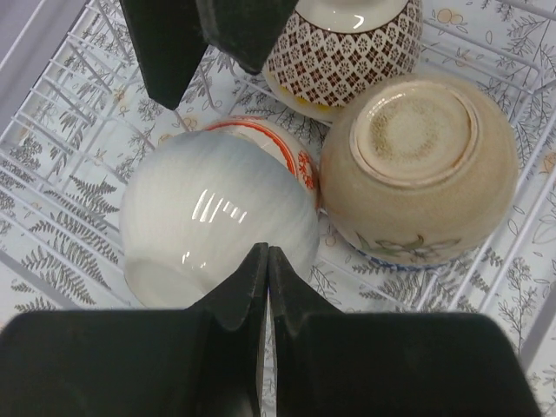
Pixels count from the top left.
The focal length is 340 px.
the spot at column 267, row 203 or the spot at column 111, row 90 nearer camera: the spot at column 267, row 203
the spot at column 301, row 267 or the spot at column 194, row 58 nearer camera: the spot at column 194, row 58
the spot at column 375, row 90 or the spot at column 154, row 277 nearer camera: the spot at column 154, row 277
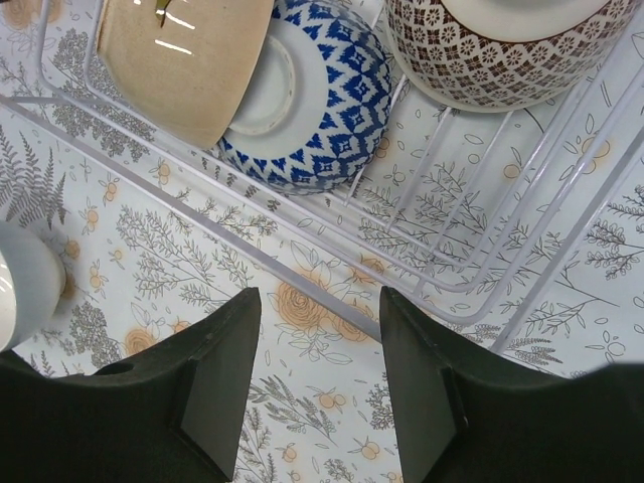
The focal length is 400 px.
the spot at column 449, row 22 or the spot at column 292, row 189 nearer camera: the spot at column 449, row 22
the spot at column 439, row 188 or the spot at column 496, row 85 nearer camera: the spot at column 496, row 85
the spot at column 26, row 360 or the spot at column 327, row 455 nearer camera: the spot at column 327, row 455
